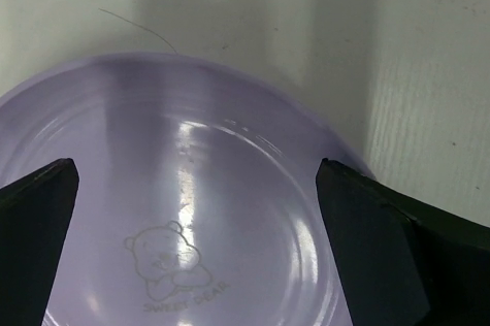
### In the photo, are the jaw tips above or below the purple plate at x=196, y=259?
above

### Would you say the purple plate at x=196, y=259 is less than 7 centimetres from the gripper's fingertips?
yes

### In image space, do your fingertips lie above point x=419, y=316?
yes

